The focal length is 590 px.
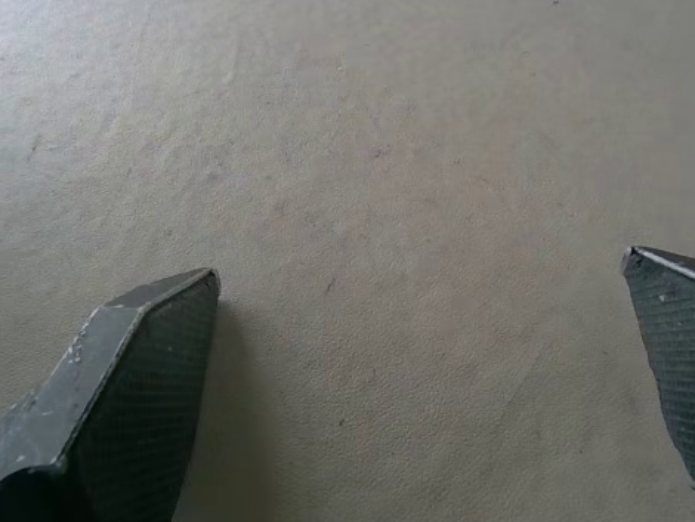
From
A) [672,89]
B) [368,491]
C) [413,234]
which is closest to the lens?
[368,491]

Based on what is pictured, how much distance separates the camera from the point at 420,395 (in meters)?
0.097

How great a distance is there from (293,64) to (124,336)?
0.309 feet

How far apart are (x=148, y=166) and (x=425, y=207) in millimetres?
57

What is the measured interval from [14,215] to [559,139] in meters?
0.118

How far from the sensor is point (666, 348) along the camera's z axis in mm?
88

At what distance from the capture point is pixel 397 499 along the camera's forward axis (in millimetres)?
88

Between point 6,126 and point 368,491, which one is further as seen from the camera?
point 6,126

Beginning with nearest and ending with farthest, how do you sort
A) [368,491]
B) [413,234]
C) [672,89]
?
[368,491] < [413,234] < [672,89]

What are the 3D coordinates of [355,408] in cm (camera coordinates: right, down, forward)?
(0.1, 2.4, 9.6)

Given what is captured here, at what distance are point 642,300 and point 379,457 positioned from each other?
0.050 m

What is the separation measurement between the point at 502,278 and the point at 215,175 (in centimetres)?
6.1

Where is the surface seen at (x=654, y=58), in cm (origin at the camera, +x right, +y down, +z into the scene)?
(8.6, -5.7, 15.9)

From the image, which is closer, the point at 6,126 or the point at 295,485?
the point at 295,485

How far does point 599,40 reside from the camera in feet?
0.531

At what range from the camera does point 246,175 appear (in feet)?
0.401

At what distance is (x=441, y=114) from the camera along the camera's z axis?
13.8cm

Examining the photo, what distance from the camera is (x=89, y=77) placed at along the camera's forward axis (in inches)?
5.30

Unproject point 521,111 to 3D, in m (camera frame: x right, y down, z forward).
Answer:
(0.043, -0.037, 0.141)

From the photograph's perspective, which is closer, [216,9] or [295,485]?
[295,485]

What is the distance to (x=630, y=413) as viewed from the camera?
9.7cm

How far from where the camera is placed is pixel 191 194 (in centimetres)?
11.8

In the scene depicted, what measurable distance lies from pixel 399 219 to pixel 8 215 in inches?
2.97
